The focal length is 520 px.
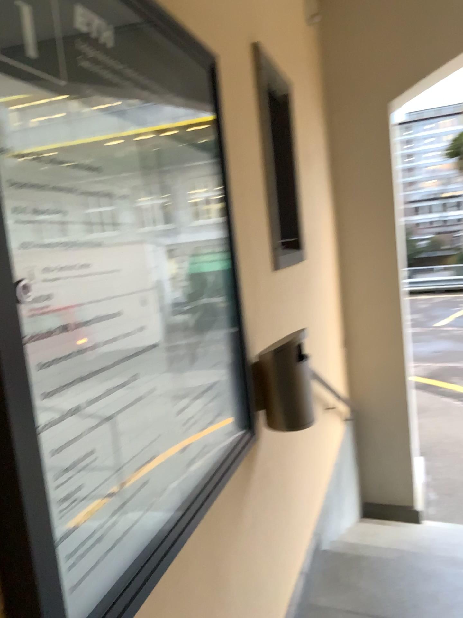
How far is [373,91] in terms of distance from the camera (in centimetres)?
381

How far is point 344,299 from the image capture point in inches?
160

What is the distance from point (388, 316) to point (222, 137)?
2.72 meters

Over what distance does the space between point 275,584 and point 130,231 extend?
5.12ft

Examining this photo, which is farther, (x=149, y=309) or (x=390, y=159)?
(x=390, y=159)

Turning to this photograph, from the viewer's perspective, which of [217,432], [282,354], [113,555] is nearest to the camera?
[113,555]

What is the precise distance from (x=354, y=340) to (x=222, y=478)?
291cm

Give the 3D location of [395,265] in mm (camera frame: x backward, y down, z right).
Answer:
(-3910, -277, 1250)

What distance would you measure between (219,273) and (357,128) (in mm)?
2874

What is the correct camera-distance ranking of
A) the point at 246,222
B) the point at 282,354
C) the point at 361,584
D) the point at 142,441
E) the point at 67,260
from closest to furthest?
the point at 67,260, the point at 142,441, the point at 282,354, the point at 246,222, the point at 361,584

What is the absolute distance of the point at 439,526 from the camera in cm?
352

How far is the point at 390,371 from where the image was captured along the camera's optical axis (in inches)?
160

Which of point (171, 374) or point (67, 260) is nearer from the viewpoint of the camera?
point (67, 260)

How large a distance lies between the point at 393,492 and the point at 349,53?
11.2ft

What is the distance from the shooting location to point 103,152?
36.8 inches

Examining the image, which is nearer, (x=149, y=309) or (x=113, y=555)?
(x=113, y=555)

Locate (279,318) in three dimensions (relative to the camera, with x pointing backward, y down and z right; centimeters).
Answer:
(-263, 8, 25)

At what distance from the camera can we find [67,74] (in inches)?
35.0

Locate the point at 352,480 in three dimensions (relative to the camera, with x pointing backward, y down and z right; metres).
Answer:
(-3.54, 1.22, 0.83)

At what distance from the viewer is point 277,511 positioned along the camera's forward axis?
2.01m

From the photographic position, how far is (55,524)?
2.40 ft

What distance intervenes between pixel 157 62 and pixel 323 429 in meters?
2.12

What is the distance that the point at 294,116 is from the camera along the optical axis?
2.83m
